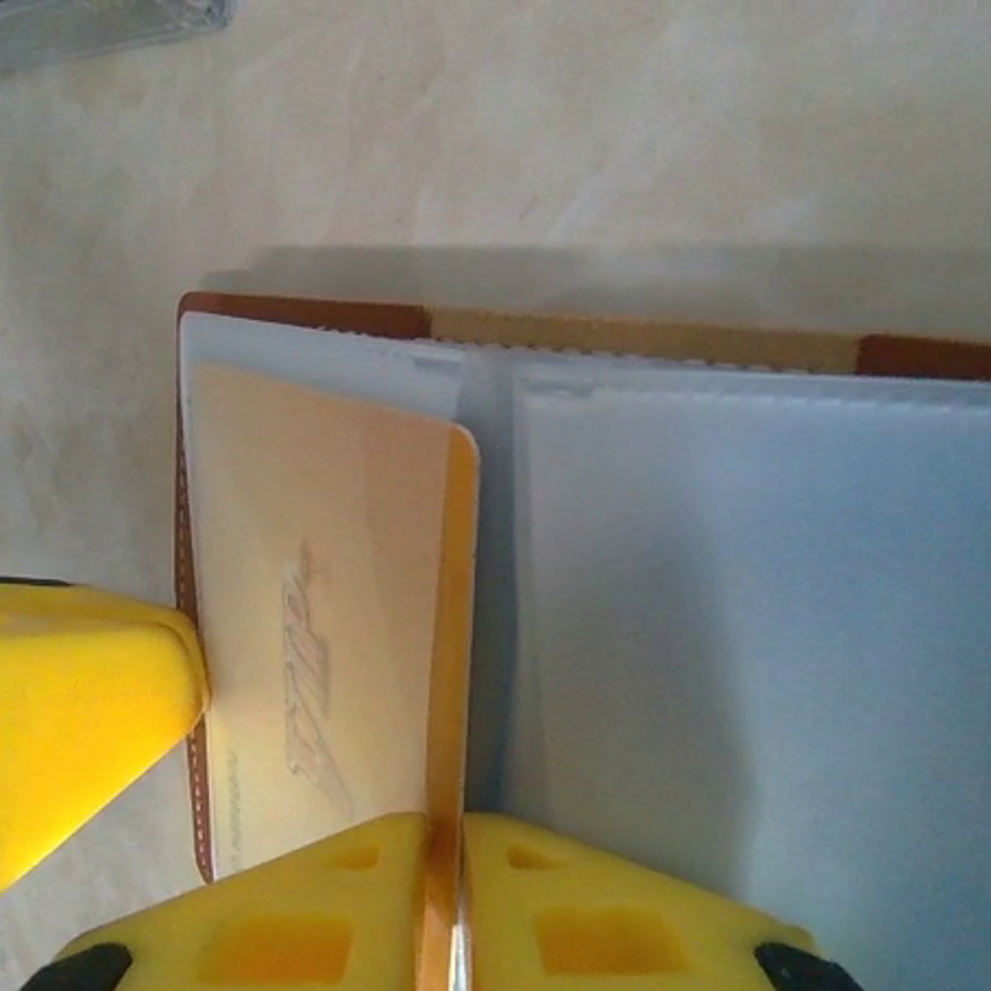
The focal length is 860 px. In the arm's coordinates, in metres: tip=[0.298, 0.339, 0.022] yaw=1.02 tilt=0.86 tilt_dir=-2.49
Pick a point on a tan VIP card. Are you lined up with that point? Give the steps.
Tan VIP card: pixel (336, 506)
Going straight down, the gripper lands at: (513, 822)
Offset right in the picture: about -0.018 m
Offset up in the picture: about 0.037 m
Picture right, in the arm's axes = (cos(yaw), sin(yaw)) = (cos(1.02), sin(1.02)) = (0.523, 0.852)
Picture up, in the arm's axes = (-sin(yaw), cos(yaw)) = (-0.852, 0.523)
Move = offset right * picture right + offset up * picture up = -0.018 * (0.523, 0.852) + 0.037 * (-0.852, 0.523) = (-0.041, 0.004) m
Target = tip + move = (0.298, 0.339) + (-0.041, 0.004) = (0.257, 0.343) m
Distance to move = sqrt((-0.041)^2 + 0.004^2) = 0.041 m
Lined up (within 0.02 m)? 0.041 >= 0.02, so no
